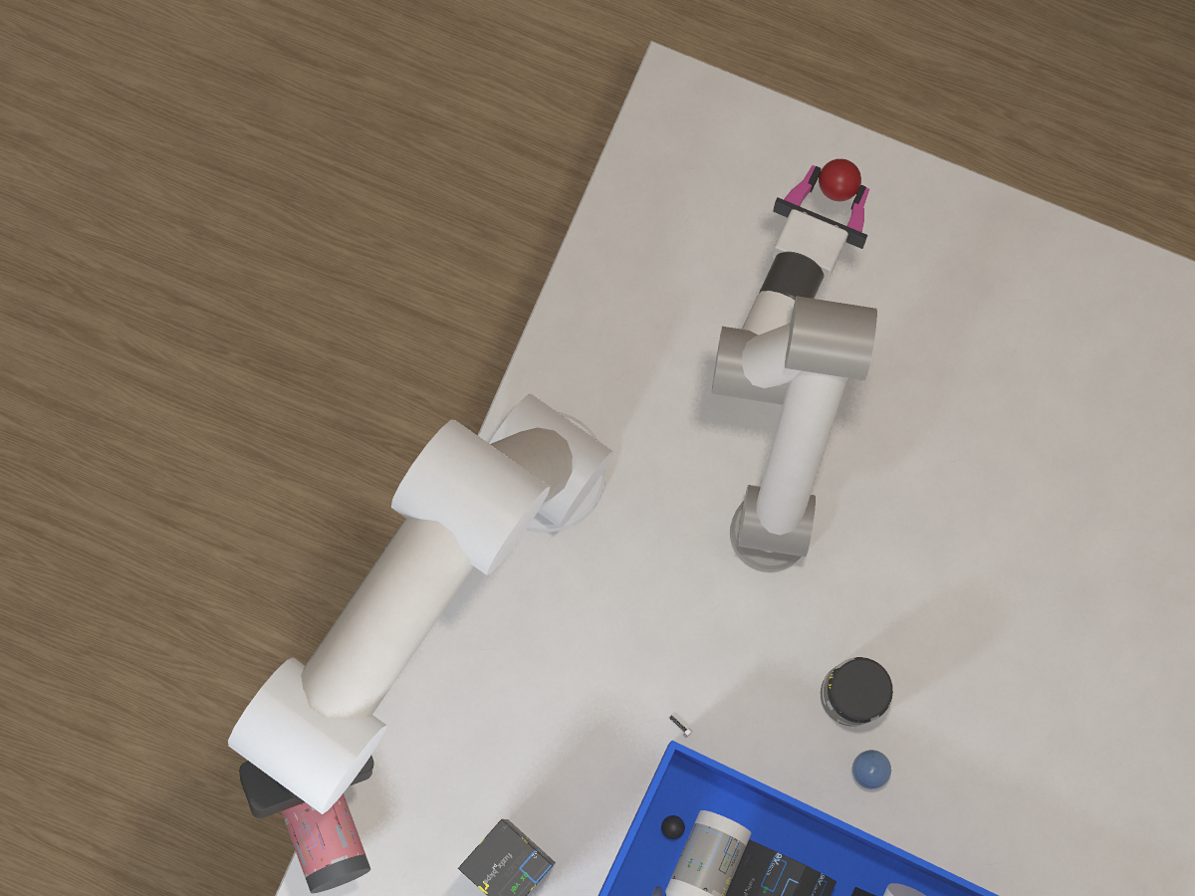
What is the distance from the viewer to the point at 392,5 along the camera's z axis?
345.0 cm

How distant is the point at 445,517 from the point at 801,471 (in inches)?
15.34

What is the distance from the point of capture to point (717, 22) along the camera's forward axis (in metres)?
3.447

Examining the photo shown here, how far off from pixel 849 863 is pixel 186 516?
1288mm

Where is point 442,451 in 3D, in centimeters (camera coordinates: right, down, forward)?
(-14.2, 0.3, 205.0)

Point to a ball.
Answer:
[839, 179]

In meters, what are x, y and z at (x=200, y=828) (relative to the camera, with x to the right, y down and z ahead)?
(-0.573, 0.550, 3.241)

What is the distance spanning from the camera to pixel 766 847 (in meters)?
2.383

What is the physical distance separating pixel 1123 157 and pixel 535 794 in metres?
1.528

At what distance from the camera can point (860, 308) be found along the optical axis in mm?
2020

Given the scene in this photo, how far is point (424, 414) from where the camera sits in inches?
131.63

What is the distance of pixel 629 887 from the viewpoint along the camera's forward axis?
244.3 cm

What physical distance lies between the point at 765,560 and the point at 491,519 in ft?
1.703

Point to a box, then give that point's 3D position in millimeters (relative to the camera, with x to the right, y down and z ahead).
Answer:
(506, 862), at (-92, 418, 2262)

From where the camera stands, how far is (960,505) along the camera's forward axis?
2.517 m

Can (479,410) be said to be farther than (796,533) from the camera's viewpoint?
Yes

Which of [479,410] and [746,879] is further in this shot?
[479,410]

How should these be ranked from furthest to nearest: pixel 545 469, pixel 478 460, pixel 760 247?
pixel 760 247 → pixel 545 469 → pixel 478 460

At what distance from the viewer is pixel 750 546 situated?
7.861ft
